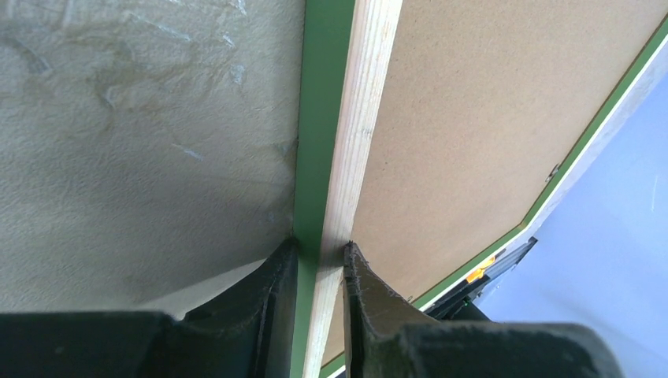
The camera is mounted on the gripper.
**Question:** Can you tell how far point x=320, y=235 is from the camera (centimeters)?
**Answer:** Around 13.0 centimeters.

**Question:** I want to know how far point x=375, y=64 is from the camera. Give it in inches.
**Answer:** That's 3.7 inches.

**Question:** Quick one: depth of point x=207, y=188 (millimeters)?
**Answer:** 104 millimeters, roughly.

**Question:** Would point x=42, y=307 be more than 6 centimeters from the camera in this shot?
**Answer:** yes

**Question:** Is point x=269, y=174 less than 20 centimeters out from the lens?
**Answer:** yes

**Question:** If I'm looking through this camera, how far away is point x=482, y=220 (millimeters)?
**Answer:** 320 millimeters.

